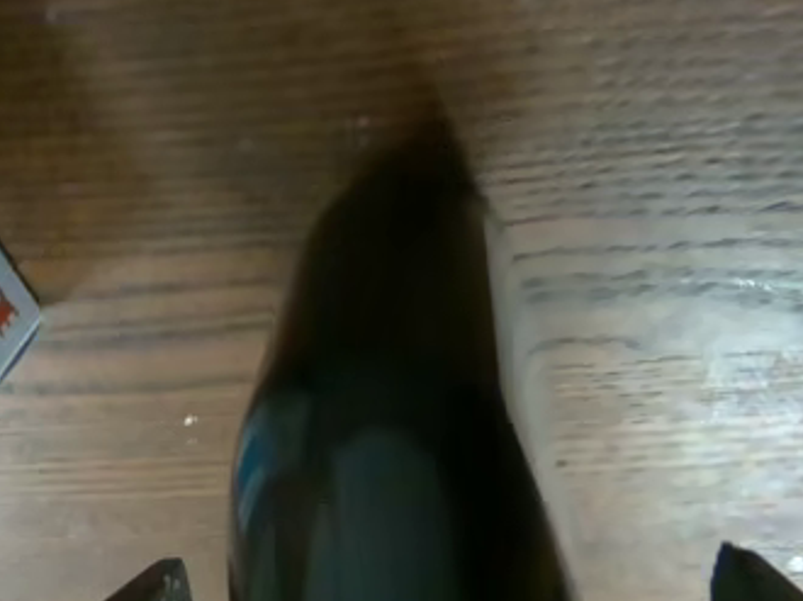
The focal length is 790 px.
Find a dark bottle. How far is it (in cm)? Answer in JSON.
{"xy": [397, 582], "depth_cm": 6.9}
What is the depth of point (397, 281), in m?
0.101
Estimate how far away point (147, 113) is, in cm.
12.1
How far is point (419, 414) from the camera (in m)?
0.079
